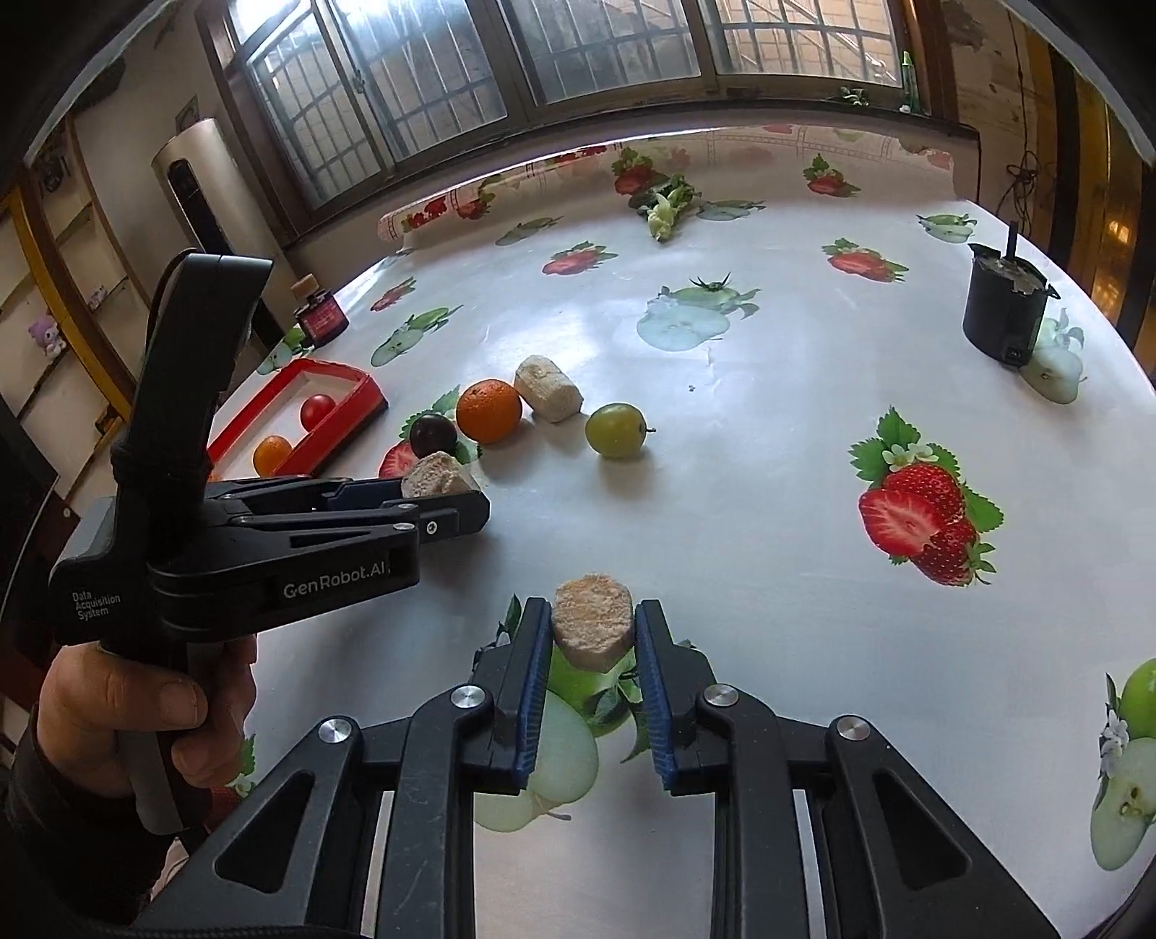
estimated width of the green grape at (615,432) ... 27 mm.
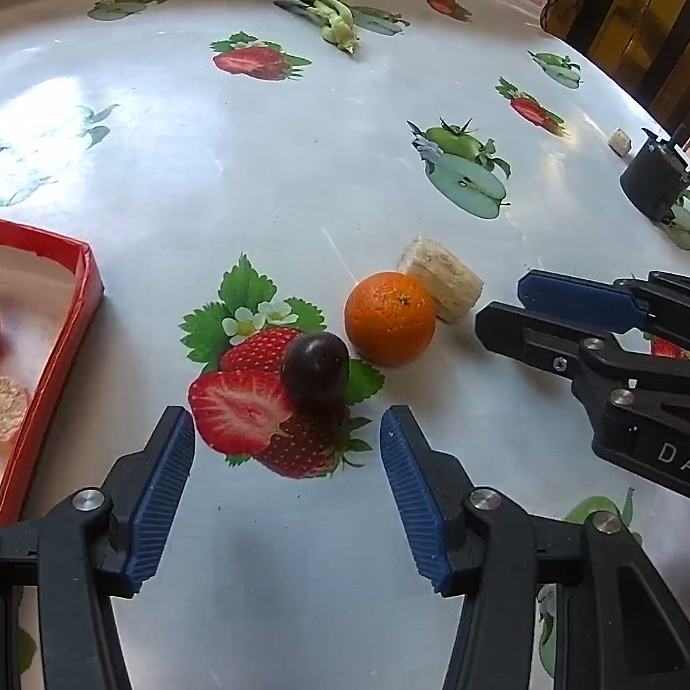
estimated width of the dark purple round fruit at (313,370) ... 23 mm.
